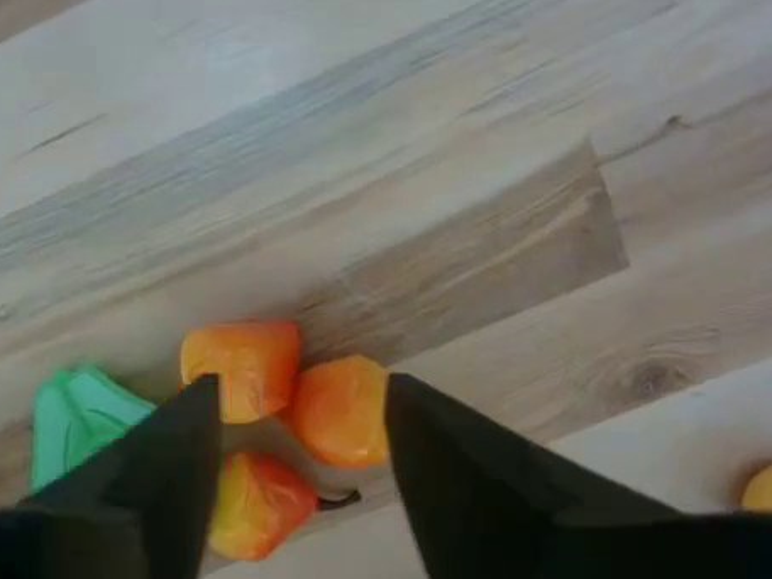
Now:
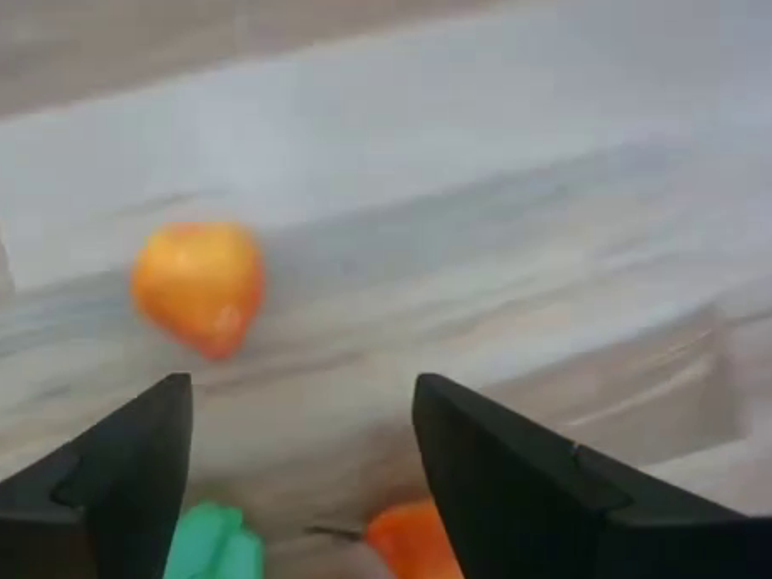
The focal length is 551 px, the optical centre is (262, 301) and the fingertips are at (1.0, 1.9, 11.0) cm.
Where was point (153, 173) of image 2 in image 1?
[41, 112]
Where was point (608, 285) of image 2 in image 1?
[480, 142]
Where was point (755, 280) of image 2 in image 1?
[627, 113]
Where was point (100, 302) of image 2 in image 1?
[24, 235]
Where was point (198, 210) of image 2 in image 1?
[91, 138]
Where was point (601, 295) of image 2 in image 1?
[474, 153]
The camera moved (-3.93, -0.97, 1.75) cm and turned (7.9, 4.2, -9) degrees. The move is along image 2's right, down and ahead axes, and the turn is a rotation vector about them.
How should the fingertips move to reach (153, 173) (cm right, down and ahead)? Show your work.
Same point in image 1: (41, 112)
Lens distortion: small
Without the rotation = (41, 112) rotated by (-7.9, -4.2, 9) degrees = (30, 155)
Parallax in x = 30 - 153 = -123 px
Pixels from centre = 30 - 262 = -232 px
Depth = (focal length * move right - pixels from centre * move ahead) / parallax = (551 * (-3.93) - (-232) * 1.75) / (-123) = (-2165.43 - (-406)) / (-123) = -1759.43 / (-123) = 14.3 cm
Right of the camera = (x - centre x) * depth / focal length = (153 - 262) * 14.3 / 551 = -2.8 cm
Down from the camera = (y - centre y) * depth / focal length = (173 - 301) * 14.3 / 551 = -3.3 cm
From the fingertips = (right, down, depth) - fingertips = (-2.8, -3.3, 14.3) - (1.0, 1.9, 11.0) = (-3.8, -5.2, 3.3) cm
Would closing now pinch that exact spot? no
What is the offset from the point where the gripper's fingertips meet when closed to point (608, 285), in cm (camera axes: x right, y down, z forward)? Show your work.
Same point in image 1: (480, 142)
Lens distortion: small
Without the rotation = (480, 142) rotated by (-7.9, -4.2, 9) degrees = (445, 255)
Parallax in x = 445 - 608 = -163 px
Pixels from centre = 445 - 262 = 183 px
Depth = (focal length * move right - pixels from centre * move ahead) / parallax = (551 * (-3.93) - 183 * 1.75) / (-163) = (-2165.43 - 320.25) / (-163) = -2485.68 / (-163) = 15.2 cm
Right of the camera = (x - centre x) * depth / focal length = (608 - 262) * 15.2 / 551 = 9.5 cm
Down from the camera = (y - centre y) * depth / focal length = (285 - 301) * 15.2 / 551 = -0.4 cm
From the fingertips = (right, down, depth) - fingertips = (9.5, -0.4, 15.2) - (1.0, 1.9, 11.0) = (8.5, -2.3, 4.2) cm
Would closing now pinch that exact spot? no
